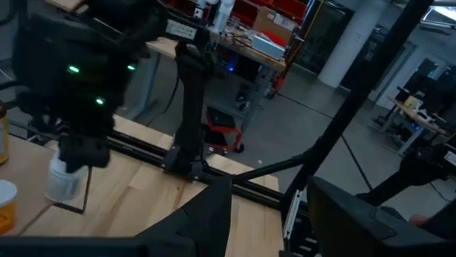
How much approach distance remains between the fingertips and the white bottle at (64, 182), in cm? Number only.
26.2

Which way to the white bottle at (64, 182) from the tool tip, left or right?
left

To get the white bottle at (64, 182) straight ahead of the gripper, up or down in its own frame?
down

